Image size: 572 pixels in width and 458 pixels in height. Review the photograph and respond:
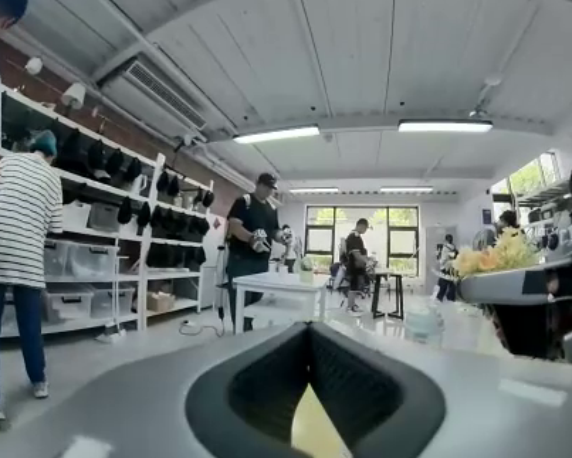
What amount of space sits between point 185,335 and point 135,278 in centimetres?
84.0

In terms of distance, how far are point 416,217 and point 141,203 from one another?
5.893 meters

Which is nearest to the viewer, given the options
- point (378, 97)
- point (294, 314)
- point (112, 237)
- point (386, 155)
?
point (294, 314)

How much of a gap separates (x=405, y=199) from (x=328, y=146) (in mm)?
2854

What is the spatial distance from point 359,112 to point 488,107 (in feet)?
6.164

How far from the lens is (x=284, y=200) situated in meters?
5.835

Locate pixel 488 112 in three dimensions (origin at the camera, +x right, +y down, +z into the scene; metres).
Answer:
(2.849, -1.650, 1.998)

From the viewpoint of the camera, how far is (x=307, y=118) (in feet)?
9.755

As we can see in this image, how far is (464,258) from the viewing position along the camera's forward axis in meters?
0.284

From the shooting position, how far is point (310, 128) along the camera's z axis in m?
2.586

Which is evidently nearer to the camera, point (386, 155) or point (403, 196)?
point (386, 155)

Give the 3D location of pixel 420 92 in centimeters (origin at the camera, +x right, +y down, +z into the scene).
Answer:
(165.7, -171.1, 205.8)

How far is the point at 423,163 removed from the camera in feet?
12.990

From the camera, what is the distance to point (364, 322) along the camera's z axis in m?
3.094

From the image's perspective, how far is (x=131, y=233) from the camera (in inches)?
82.96

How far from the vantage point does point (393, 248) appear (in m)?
5.186

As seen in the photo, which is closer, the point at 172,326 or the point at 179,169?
the point at 172,326
